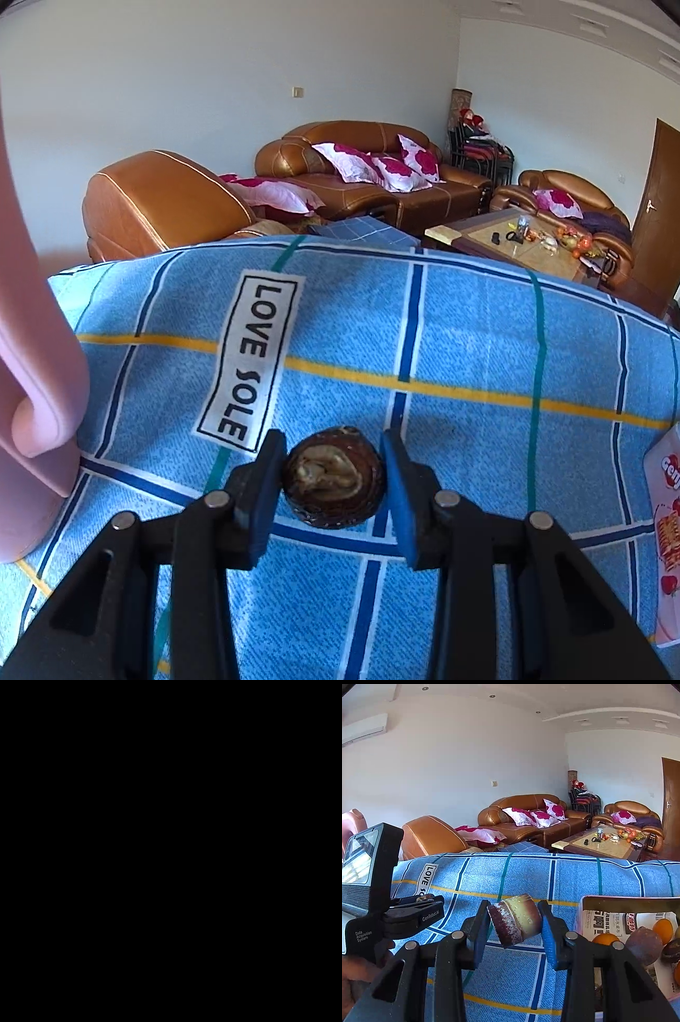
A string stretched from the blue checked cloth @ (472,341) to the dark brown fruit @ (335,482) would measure 10.7 centimeters.
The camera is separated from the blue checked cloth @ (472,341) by 15.9 centimeters.
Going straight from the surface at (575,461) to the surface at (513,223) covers 181.1 centimeters.
